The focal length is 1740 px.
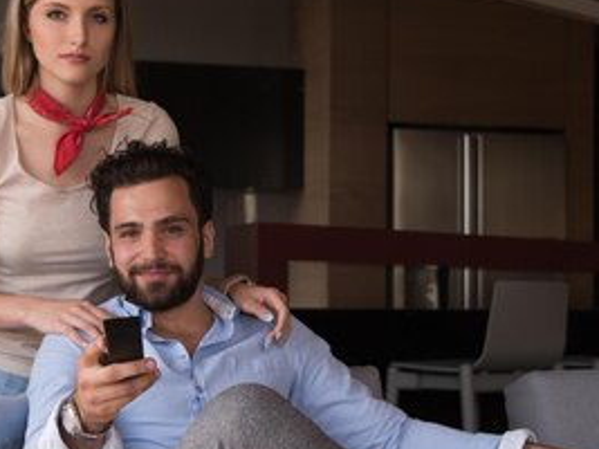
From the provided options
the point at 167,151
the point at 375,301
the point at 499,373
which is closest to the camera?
the point at 167,151

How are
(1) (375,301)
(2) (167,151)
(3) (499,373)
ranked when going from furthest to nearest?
(1) (375,301) > (3) (499,373) > (2) (167,151)

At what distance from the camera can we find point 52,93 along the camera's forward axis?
9.65 ft

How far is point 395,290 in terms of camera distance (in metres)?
8.66

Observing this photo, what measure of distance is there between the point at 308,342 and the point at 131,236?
15.1 inches

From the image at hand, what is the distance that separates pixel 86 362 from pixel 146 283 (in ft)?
1.02

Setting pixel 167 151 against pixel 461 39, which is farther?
pixel 461 39

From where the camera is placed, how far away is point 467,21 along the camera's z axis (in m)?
8.98

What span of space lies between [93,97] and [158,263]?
20.9 inches

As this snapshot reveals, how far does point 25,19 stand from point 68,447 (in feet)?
2.89

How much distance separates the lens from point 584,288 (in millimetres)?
9114

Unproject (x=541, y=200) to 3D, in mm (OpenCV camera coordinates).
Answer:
(1268, -123, 9118)

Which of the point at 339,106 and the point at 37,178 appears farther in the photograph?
the point at 339,106

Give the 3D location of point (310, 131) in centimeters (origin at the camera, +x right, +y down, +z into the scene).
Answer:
(6, -47, 887)

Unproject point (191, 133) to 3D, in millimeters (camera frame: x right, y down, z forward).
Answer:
(-533, -449, 8629)

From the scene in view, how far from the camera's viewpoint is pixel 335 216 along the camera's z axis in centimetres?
861

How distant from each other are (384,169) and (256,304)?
19.8ft

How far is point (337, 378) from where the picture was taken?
2.76 metres

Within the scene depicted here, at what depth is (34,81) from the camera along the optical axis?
2987mm

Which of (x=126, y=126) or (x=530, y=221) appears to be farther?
(x=530, y=221)

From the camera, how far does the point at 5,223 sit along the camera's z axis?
9.51 feet

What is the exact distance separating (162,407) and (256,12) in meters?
6.56

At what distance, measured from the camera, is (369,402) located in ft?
9.00
